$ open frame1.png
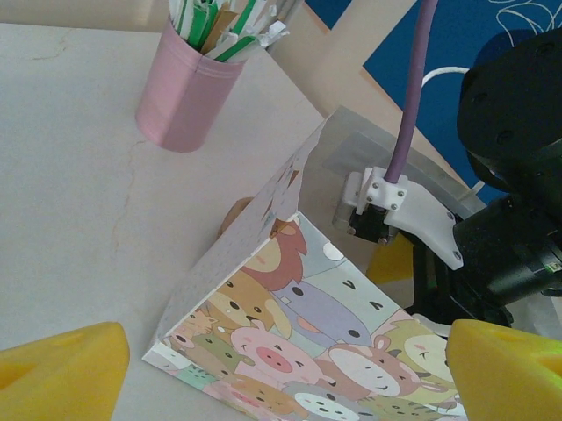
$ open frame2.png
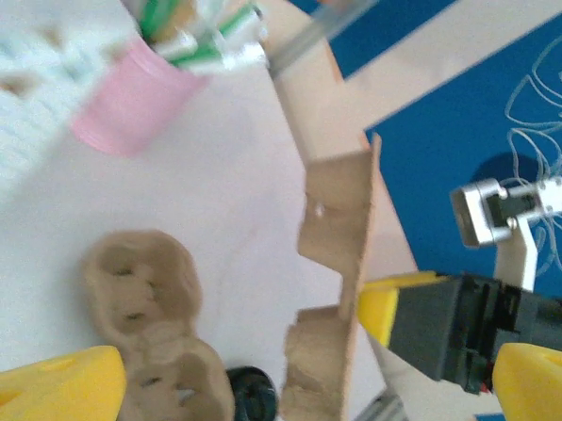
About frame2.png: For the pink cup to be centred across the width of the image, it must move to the right.
